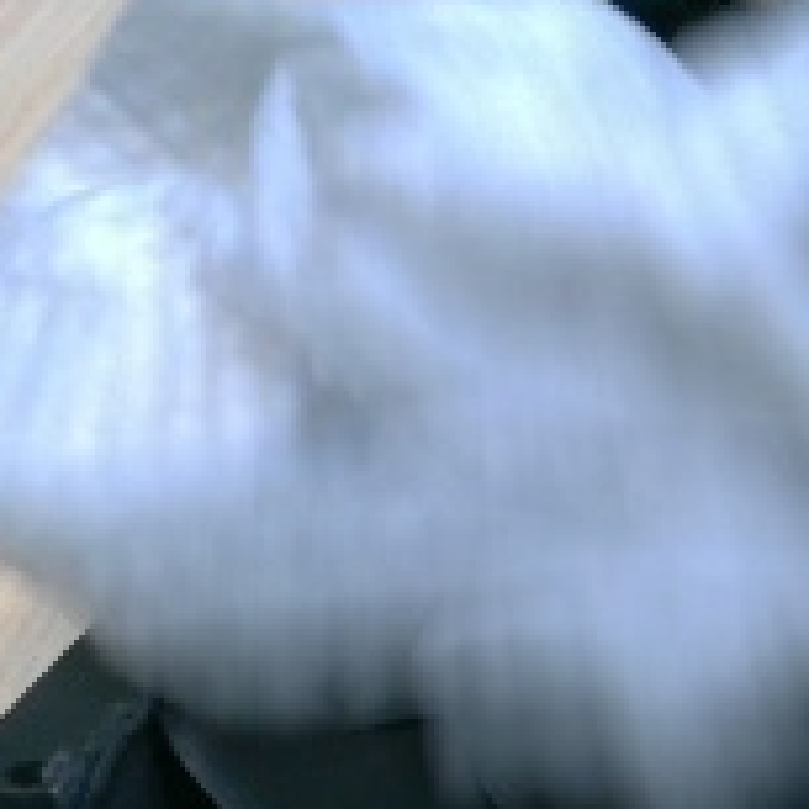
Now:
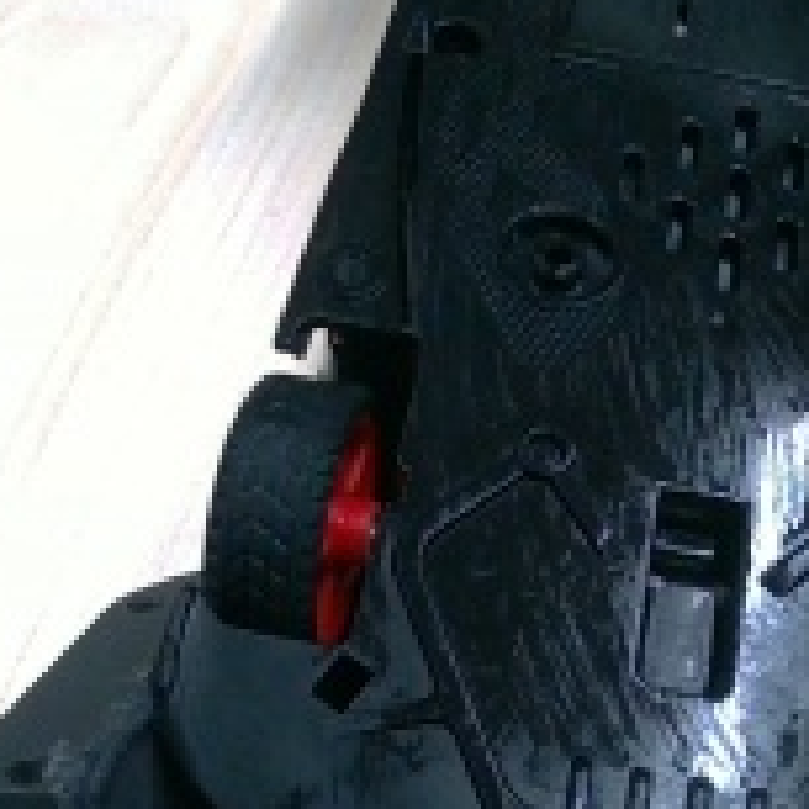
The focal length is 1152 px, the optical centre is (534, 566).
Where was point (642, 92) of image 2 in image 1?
moved
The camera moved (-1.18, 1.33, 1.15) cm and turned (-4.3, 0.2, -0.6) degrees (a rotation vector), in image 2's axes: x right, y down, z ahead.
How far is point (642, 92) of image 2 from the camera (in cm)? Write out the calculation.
Same point in image 1: it moved, so can't triangulate
Estimated depth ≈ 8.9 cm
